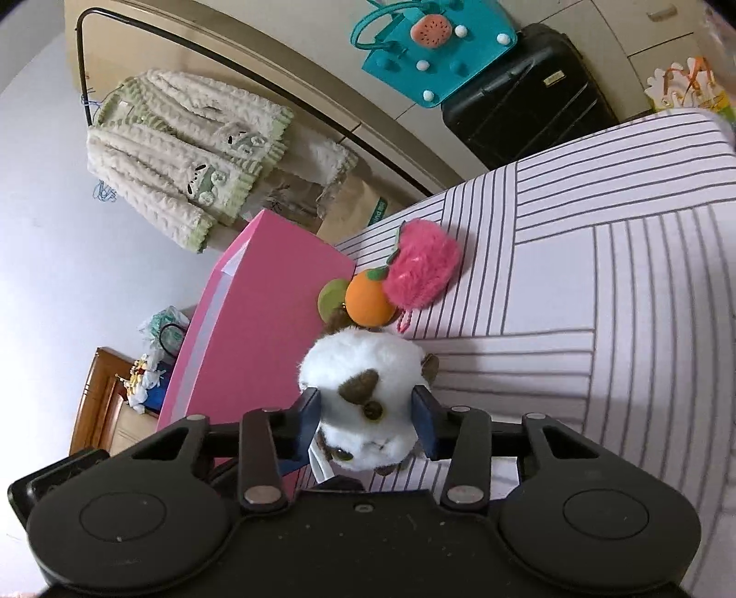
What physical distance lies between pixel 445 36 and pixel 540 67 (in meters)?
0.189

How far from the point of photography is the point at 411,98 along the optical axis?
0.644 metres

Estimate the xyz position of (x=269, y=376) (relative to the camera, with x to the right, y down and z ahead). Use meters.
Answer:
(-0.076, 0.045, 0.268)

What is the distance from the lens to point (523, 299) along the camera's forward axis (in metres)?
0.170

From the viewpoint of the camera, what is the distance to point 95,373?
1.163 m

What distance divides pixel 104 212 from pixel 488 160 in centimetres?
151.7

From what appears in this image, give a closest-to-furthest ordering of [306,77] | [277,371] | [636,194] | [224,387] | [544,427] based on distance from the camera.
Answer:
[544,427] → [636,194] → [224,387] → [277,371] → [306,77]

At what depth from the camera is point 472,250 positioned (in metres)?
0.217

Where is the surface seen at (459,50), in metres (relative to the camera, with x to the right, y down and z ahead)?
(0.191, -0.535, 0.510)

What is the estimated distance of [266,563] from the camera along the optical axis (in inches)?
1.62

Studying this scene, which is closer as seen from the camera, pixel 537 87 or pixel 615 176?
pixel 615 176

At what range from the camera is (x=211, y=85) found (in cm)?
83.3

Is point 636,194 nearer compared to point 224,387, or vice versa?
point 636,194

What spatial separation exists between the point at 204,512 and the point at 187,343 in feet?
1.347

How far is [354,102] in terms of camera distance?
101.7 centimetres

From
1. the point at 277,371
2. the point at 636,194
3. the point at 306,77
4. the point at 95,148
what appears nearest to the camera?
the point at 636,194

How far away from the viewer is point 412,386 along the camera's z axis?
0.141 m

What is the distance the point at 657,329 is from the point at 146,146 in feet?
3.815

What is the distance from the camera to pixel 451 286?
0.220m

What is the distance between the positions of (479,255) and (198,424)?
0.188 m

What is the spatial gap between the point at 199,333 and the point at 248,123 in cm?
84.0

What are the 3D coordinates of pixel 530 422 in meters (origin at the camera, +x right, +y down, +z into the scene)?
(0.045, 0.028, 0.082)

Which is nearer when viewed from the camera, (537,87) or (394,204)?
(537,87)
